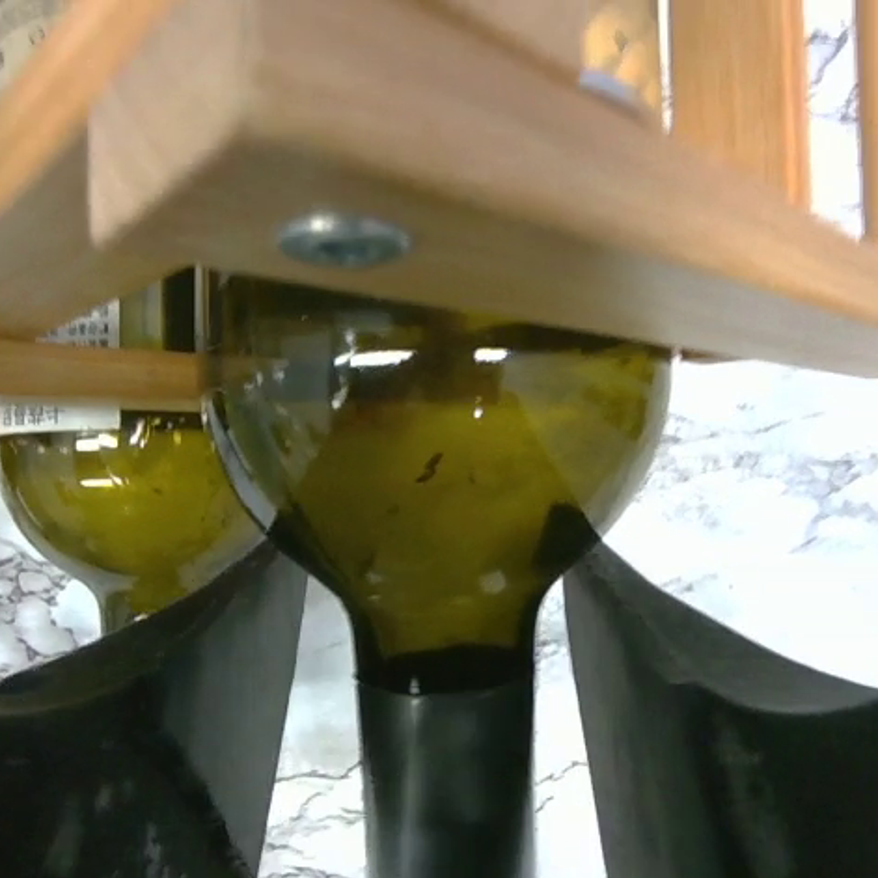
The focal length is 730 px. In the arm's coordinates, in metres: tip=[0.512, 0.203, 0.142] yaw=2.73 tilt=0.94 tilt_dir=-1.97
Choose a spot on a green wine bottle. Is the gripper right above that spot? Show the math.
Green wine bottle: pixel (433, 485)
Spot straight below the gripper: (437, 548)
Offset right in the picture ≈ 0.003 m
Offset up in the picture ≈ 0.011 m
Picture right, in the arm's axes = (cos(yaw), sin(yaw)) = (cos(2.73), sin(2.73)) = (-0.916, 0.400)
Picture up, in the arm's axes = (-sin(yaw), cos(yaw)) = (-0.400, -0.916)
Move = offset right * picture right + offset up * picture up = 0.003 * (-0.916, 0.400) + 0.011 * (-0.400, -0.916) = (-0.007, -0.009) m
Target = tip + move = (0.512, 0.203) + (-0.007, -0.009) = (0.505, 0.194) m
Distance to move = sqrt((-0.007)^2 + (-0.009)^2) = 0.011 m
Lined up (within 0.02 m)? 0.011 < 0.02, so yes
